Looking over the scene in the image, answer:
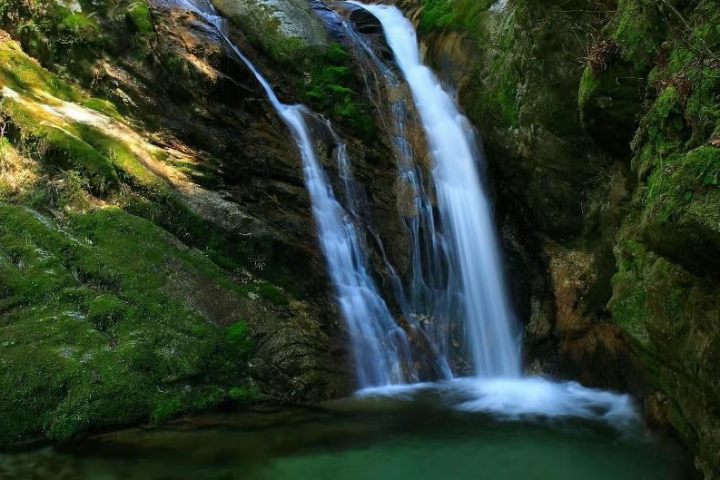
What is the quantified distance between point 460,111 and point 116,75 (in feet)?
22.7

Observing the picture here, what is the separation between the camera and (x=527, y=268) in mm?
10051

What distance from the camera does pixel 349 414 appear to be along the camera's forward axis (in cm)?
713

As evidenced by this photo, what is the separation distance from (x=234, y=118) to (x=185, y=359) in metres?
5.18

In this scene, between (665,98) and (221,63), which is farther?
(221,63)

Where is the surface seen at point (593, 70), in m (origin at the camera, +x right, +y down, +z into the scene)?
(2.57, -1.87, 5.90)

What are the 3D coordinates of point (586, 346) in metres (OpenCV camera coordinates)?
(3.69, 1.74, 8.71)

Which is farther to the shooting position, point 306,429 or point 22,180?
point 22,180

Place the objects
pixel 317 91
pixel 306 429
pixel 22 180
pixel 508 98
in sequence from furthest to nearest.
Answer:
pixel 317 91
pixel 508 98
pixel 22 180
pixel 306 429

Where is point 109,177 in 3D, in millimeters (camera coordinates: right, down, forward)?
(-3907, -976, 8460)

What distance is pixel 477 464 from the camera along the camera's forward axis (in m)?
5.73

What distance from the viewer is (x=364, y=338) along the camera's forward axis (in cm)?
876

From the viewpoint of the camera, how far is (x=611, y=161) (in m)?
7.89

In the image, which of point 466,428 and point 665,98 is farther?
point 466,428

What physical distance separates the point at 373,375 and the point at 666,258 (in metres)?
5.47

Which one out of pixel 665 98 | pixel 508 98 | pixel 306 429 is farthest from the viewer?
pixel 508 98

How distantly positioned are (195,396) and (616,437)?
5.25 meters

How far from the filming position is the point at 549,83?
8439 mm

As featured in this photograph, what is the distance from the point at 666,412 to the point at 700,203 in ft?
14.1

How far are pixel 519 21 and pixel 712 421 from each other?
7324mm

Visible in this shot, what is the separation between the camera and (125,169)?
8.69m

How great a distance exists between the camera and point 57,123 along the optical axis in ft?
28.3

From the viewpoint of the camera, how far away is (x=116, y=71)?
9.99 m
